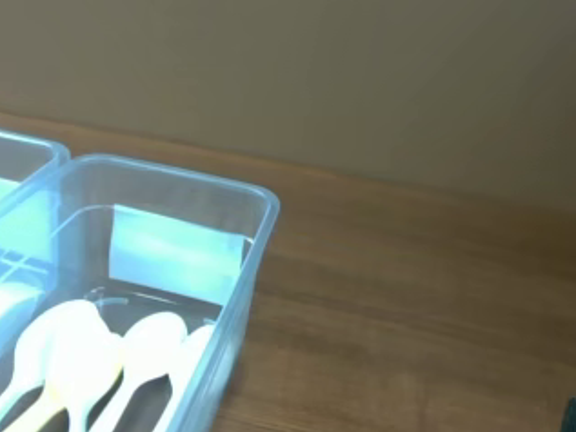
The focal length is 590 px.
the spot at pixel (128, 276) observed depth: 0.408 m
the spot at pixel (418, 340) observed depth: 0.409 m
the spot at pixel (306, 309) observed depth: 0.422 m
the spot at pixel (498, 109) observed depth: 0.581 m
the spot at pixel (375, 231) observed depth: 0.533 m
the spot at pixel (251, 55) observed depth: 0.589 m
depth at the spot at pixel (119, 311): 0.392 m
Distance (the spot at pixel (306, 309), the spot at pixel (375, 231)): 0.139 m
